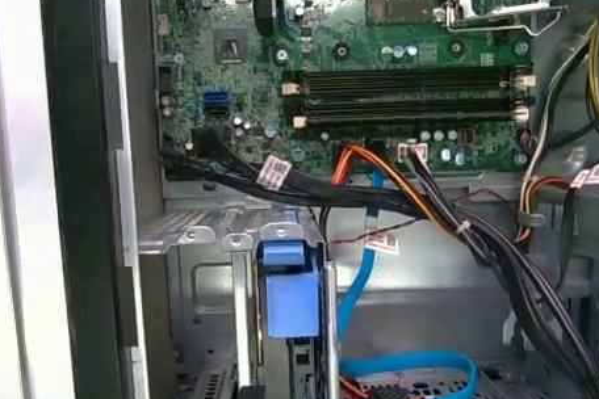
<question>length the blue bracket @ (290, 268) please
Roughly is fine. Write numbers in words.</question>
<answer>four centimetres</answer>
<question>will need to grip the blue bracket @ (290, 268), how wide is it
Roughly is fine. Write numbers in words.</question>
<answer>two centimetres</answer>
